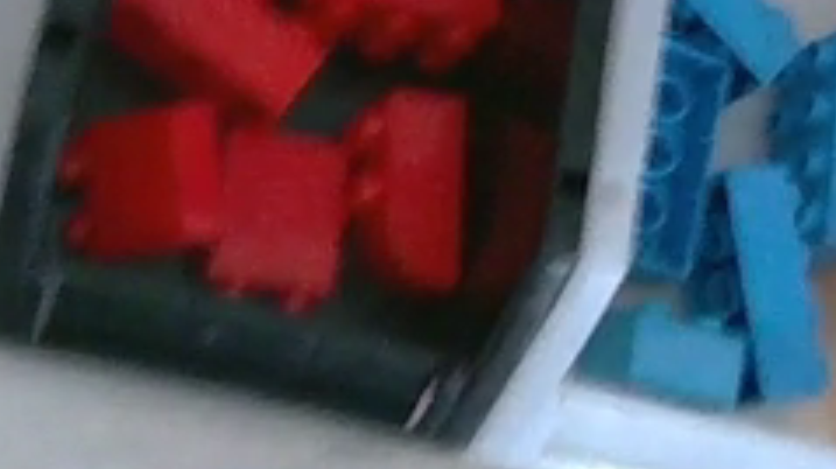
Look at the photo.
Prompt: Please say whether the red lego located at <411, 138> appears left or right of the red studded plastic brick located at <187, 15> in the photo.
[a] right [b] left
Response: a

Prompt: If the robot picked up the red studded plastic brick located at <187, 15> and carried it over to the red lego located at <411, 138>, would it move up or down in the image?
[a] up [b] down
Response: b

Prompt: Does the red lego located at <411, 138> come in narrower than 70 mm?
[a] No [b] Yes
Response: b

